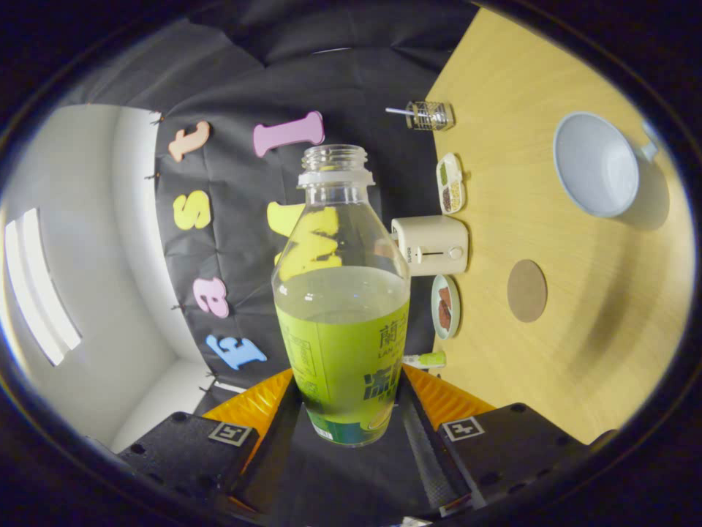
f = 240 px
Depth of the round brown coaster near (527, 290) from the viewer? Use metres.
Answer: 0.294 m
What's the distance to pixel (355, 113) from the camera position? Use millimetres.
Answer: 645 mm
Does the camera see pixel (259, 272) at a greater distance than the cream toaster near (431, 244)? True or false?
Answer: true
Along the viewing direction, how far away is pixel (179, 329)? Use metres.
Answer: 1.131 m
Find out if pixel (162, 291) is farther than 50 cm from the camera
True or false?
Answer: true
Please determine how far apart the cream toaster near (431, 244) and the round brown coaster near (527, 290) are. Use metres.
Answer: 0.236 m
